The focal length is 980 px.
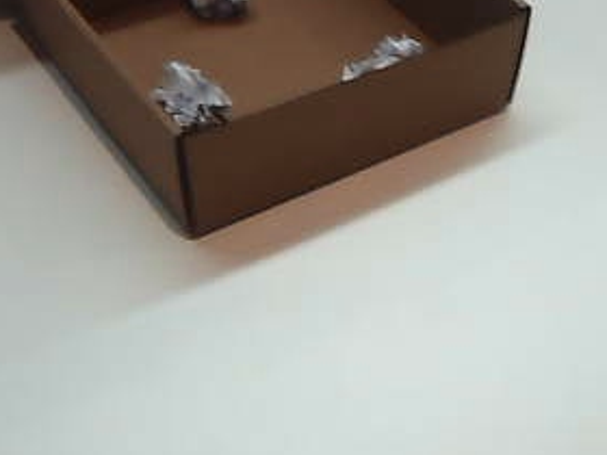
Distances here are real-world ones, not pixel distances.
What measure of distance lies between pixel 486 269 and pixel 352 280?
0.217 feet

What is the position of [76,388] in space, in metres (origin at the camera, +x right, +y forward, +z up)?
(-0.095, 0.421, -0.069)

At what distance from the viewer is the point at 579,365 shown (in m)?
0.430

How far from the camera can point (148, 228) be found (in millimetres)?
488

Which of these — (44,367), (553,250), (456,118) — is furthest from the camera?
(456,118)

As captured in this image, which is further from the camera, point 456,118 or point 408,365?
point 456,118

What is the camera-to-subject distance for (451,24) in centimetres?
58.1

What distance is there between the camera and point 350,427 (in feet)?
1.333

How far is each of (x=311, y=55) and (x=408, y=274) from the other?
176 millimetres

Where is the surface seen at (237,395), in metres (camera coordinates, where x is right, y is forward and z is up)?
(-0.028, 0.418, -0.072)

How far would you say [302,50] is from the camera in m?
0.591

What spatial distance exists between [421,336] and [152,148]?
15.5cm

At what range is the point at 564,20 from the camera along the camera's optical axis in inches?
24.37

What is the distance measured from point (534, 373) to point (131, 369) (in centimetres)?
17.7

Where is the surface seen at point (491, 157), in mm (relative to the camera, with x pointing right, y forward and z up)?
(101, 530, 38)

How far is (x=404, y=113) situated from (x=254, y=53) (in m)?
0.119

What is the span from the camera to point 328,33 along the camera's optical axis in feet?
1.978

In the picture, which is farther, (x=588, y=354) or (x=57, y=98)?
(x=57, y=98)

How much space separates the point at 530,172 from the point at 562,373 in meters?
0.134

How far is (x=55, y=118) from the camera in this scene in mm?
545

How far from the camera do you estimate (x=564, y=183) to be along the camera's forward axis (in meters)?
0.515

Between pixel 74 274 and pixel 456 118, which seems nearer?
pixel 74 274

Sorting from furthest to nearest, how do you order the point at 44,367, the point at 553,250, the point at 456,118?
the point at 456,118, the point at 553,250, the point at 44,367
